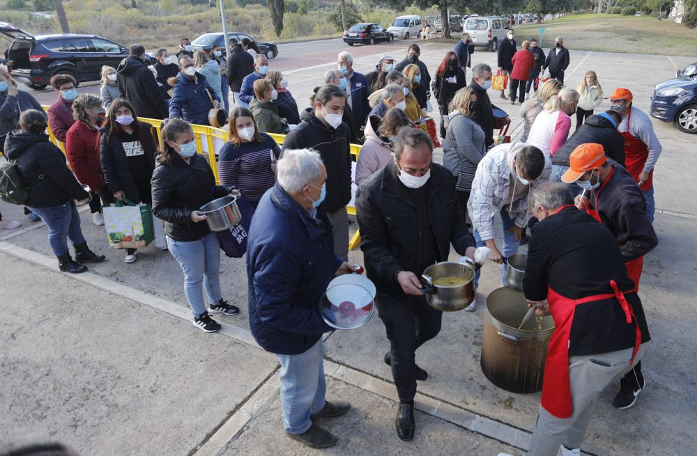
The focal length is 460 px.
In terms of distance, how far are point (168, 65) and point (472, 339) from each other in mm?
9613

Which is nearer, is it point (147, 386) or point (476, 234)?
point (147, 386)

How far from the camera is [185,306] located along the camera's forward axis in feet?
16.4

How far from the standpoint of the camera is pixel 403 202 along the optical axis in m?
3.04

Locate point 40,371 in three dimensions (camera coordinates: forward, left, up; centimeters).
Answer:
(409, 273, -127)

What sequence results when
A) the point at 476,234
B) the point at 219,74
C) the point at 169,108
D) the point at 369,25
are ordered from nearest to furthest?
the point at 476,234
the point at 169,108
the point at 219,74
the point at 369,25

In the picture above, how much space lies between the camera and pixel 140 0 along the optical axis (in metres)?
67.7

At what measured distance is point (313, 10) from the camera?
69125 millimetres

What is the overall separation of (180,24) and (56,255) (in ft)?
167

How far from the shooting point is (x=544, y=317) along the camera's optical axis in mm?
3676

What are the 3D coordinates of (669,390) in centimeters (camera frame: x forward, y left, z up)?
(371, -258, -131)

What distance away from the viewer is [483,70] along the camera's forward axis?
20.2ft

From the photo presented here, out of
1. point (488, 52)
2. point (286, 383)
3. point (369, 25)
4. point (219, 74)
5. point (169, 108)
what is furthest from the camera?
point (369, 25)

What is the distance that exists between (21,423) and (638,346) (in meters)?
4.36

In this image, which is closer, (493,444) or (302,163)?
(302,163)

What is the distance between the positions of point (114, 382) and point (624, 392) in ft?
13.6

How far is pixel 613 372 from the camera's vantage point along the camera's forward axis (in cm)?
257

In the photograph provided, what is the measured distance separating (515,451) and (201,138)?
6.21 m

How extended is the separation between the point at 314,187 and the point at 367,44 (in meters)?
33.1

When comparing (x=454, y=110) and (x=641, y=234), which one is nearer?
(x=641, y=234)

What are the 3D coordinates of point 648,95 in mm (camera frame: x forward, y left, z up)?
(14852, -9655, 4261)

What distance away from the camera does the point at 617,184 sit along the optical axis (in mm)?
3510

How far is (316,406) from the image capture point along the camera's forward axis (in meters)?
3.43
